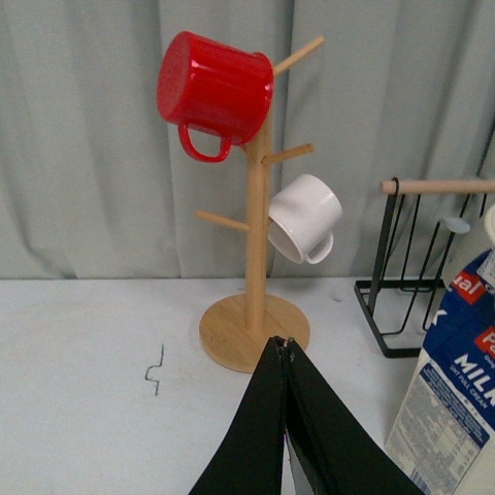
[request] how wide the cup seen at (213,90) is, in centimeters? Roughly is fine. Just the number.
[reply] 9
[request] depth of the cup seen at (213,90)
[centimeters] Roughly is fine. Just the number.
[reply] 29
